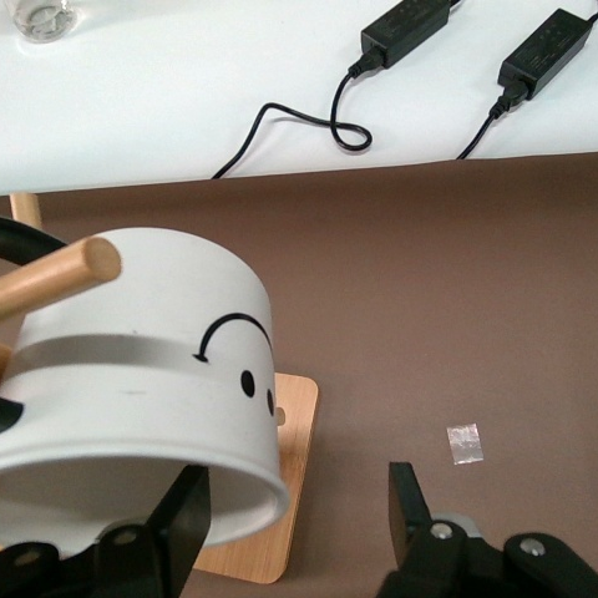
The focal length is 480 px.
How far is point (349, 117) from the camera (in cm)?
54.4
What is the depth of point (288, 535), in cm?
36.3
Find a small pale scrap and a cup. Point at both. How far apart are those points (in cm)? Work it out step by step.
Small pale scrap: pixel (465, 439), depth ≈ 39.1 cm
Cup: pixel (44, 21), depth ≈ 65.0 cm
Gap across the image ≈ 70.0 cm
Depth gap = 65.0 - 39.1 = 25.9 cm
Total distance = sqrt(gap across the image^2 + depth gap^2) = sqrt(70.0^2 + 25.9^2) = 74.6 cm
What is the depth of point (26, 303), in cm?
10.3
